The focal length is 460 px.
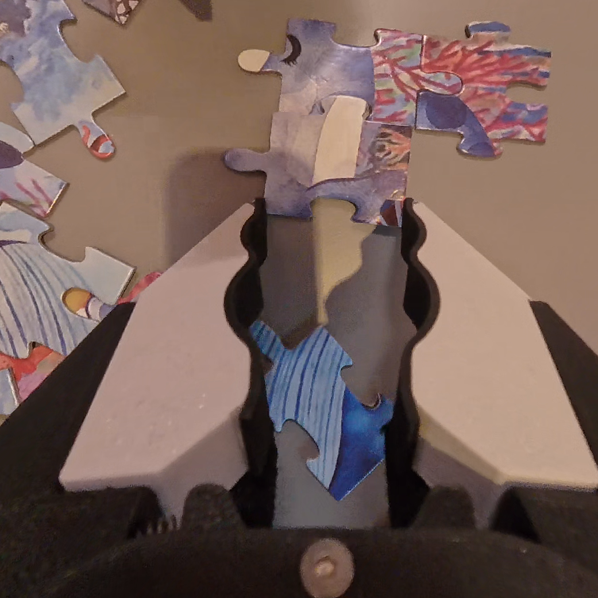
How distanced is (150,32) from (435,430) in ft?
0.508

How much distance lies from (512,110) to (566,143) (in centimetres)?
2.3

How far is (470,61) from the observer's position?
15.0 centimetres

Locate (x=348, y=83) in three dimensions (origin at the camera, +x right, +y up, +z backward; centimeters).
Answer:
(1.8, 7.6, -15.1)

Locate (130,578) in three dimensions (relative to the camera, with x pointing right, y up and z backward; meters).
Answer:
(-0.017, -0.028, -0.054)

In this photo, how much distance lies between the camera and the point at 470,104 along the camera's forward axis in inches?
5.95

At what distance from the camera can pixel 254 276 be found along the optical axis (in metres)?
0.106

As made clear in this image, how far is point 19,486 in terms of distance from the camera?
2.63 inches

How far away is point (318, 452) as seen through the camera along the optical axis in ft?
0.521

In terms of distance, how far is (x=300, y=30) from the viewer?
151 mm

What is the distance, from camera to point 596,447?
0.215 feet

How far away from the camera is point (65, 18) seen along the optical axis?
0.499 feet

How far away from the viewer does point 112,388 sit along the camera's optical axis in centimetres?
7.8

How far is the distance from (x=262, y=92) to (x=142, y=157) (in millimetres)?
46

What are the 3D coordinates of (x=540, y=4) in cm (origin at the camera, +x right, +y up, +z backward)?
(8.7, 10.6, -14.8)
